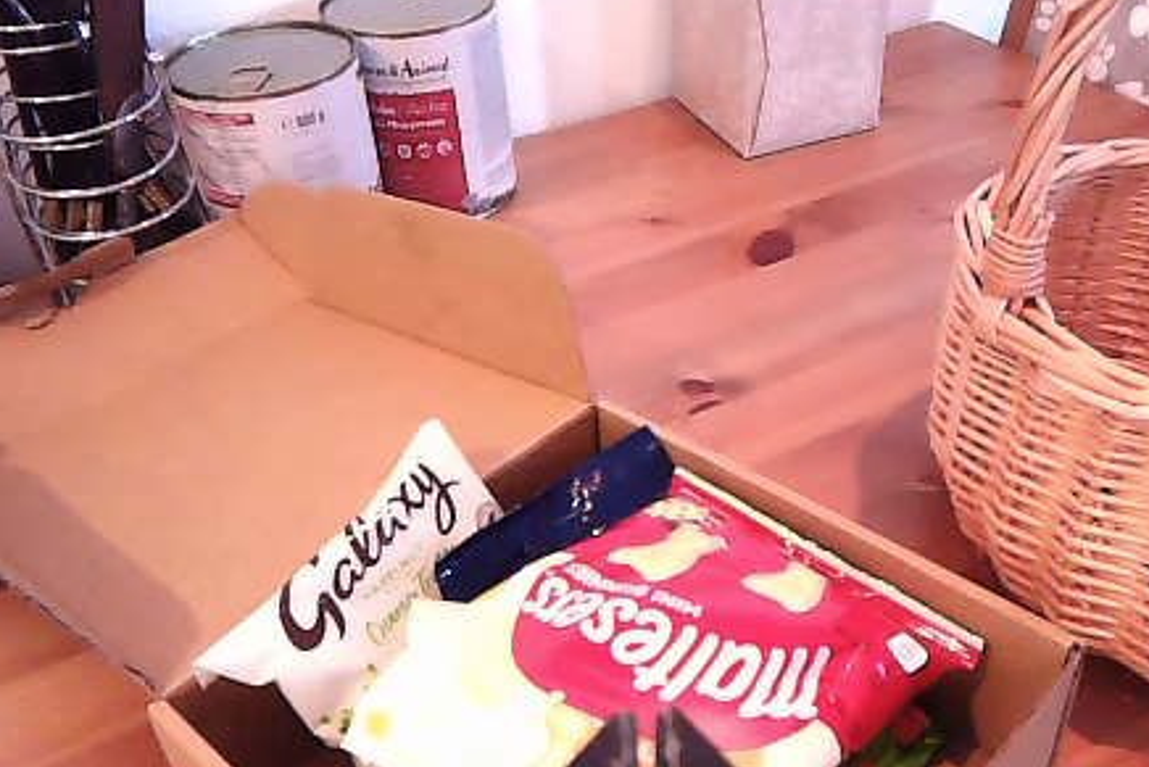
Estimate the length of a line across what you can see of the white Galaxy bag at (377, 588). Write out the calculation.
True size ≈ 9.6 cm
Endpoints: (280, 690), (480, 480)
Size in pixels = √((480 - 280)² + (690 - 480)²) = 290 px
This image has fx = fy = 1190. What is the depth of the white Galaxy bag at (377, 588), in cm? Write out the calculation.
Depth = focal length × true size / size in pixels = 1190 × 9.6 / 290 = 39.4 cm
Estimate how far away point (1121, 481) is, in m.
0.370
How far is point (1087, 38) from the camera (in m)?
0.353
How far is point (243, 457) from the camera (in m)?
0.457
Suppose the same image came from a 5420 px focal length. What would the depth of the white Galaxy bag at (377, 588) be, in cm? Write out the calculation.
Depth = focal length × true size / size in pixels = 5420 × 9.6 / 290 = 179.4 cm
